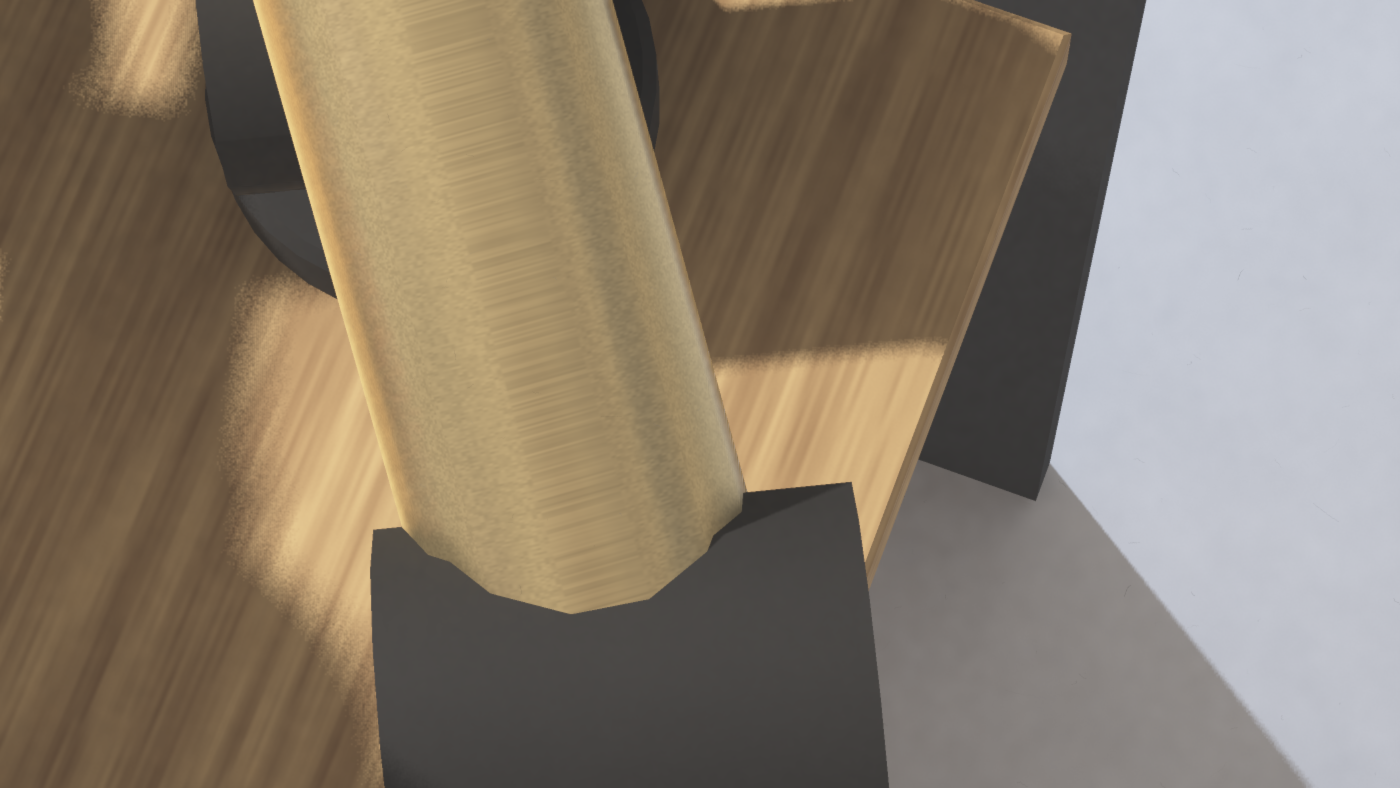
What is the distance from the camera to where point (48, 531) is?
1.254 m

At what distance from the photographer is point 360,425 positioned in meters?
1.260

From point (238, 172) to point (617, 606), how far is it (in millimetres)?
278

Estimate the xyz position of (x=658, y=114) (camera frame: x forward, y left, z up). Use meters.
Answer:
(1.273, 0.012, 0.084)

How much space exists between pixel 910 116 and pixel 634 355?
0.355 m

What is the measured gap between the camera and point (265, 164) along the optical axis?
1.173 m

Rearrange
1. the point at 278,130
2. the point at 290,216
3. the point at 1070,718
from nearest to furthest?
the point at 278,130, the point at 290,216, the point at 1070,718

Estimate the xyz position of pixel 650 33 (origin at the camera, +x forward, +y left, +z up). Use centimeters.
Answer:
(125.9, 1.5, 10.7)

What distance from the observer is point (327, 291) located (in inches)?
49.79

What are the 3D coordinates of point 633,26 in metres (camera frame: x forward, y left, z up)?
(1.256, 0.020, 0.109)

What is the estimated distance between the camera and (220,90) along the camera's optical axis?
115.2 centimetres

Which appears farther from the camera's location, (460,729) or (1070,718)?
(1070,718)

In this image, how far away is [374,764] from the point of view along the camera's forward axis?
4.041 feet

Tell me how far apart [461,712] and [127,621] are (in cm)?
33.1

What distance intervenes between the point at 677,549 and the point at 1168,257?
1.117 metres

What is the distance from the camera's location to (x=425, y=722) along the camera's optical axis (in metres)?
0.934

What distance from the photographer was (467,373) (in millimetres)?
941

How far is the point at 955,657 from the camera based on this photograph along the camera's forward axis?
1.985 m

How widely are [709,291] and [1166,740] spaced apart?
0.758m

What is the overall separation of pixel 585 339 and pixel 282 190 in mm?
281

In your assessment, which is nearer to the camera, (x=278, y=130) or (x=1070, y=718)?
(x=278, y=130)

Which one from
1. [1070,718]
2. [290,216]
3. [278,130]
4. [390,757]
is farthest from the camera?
[1070,718]

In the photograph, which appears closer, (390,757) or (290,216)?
(390,757)
